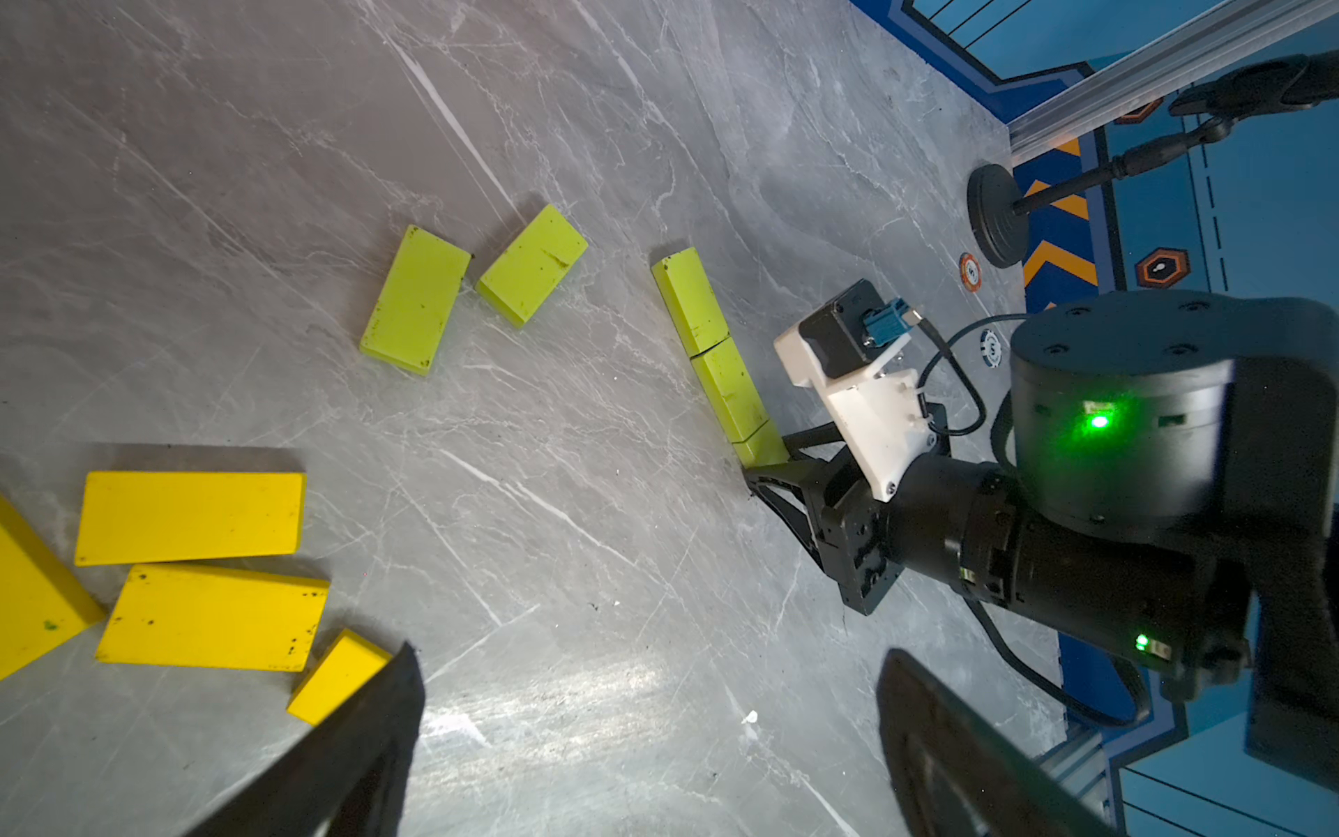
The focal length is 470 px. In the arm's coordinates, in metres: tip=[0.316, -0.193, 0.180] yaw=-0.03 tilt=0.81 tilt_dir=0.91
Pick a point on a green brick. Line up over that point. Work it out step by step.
Green brick: pixel (760, 451)
Where the gripper would land: (481, 567)
Error right in the picture: about 0.172 m
Error up in the picture: about 0.059 m
Picture right, in the arm's axes = (cos(yaw), sin(yaw)) = (cos(-0.03), sin(-0.03)) = (1.000, -0.030)
Picture up, in the arm's axes = (-sin(yaw), cos(yaw)) = (0.030, 1.000)
Move = error right * picture right + error up * picture up = 0.172 * (1.000, -0.030) + 0.059 * (0.030, 1.000) = (0.174, 0.054) m
New position = tip + move = (0.316, -0.193) + (0.174, 0.054) = (0.490, -0.139) m
Distance to move = sqrt(0.174^2 + 0.054^2) = 0.182 m
Lined up to begin with (within 0.02 m)? 0.182 >= 0.02, so no
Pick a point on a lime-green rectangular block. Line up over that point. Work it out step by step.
Lime-green rectangular block: pixel (681, 274)
Where the gripper would land: (481, 567)
Error right in the picture: about 0.108 m
Error up in the picture: about 0.161 m
Picture right, in the arm's axes = (cos(yaw), sin(yaw)) = (cos(-0.03), sin(-0.03)) = (1.000, -0.030)
Picture up, in the arm's axes = (-sin(yaw), cos(yaw)) = (0.030, 1.000)
Move = error right * picture right + error up * picture up = 0.108 * (1.000, -0.030) + 0.161 * (0.030, 1.000) = (0.113, 0.158) m
New position = tip + move = (0.316, -0.193) + (0.113, 0.158) = (0.429, -0.035) m
Distance to move = sqrt(0.113^2 + 0.158^2) = 0.194 m
Lined up to begin with (within 0.02 m)? 0.194 >= 0.02, so no
